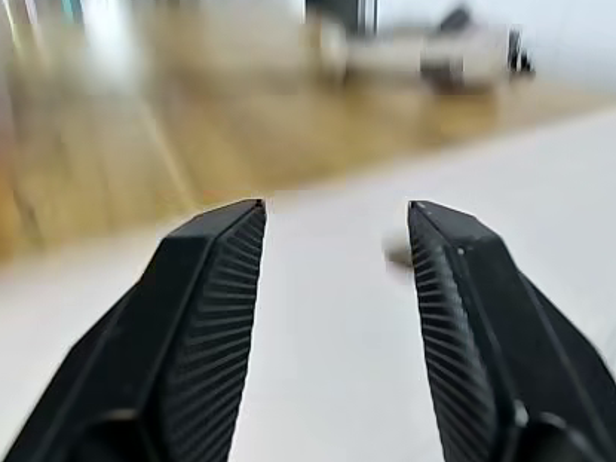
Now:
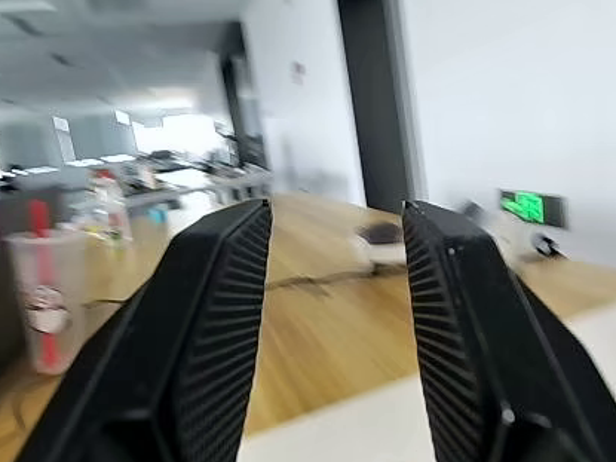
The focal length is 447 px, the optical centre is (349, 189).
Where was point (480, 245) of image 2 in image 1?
on the gripper
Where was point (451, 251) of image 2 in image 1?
on the gripper
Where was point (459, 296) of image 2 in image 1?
on the gripper
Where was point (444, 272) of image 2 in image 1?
on the gripper
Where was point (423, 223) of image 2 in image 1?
on the gripper
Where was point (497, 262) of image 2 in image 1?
on the gripper
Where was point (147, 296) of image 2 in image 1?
on the gripper
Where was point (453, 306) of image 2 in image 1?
on the gripper
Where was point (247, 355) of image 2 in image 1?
on the gripper
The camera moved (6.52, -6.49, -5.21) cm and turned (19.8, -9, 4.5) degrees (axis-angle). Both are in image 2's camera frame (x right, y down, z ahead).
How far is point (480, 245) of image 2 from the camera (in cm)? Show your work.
Match in image 1: it moves with the camera, so can't triangulate
Estimated depth ≈ 6.9 cm
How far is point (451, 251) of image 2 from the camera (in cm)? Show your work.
Match in image 1: it moves with the camera, so can't triangulate
Estimated depth ≈ 6.8 cm
